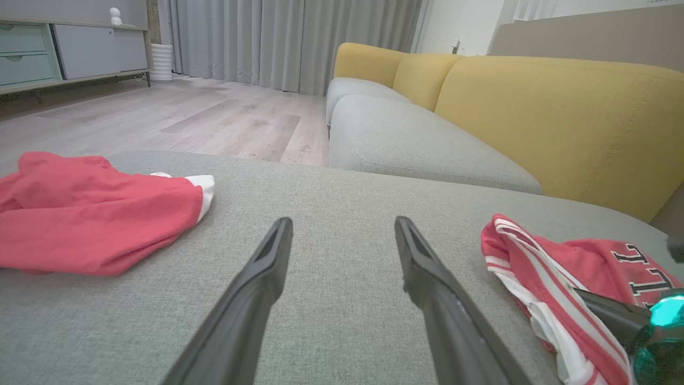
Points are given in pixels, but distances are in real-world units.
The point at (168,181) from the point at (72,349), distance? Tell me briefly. Just about 16.5 cm.
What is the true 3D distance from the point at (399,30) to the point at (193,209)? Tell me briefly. Around 381.8 cm, point to point.
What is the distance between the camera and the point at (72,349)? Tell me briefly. Close to 15.0 cm.
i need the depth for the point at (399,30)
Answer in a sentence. It's roughly 323.7 cm from the lens.
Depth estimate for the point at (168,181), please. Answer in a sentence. I'd estimate 26.9 cm.
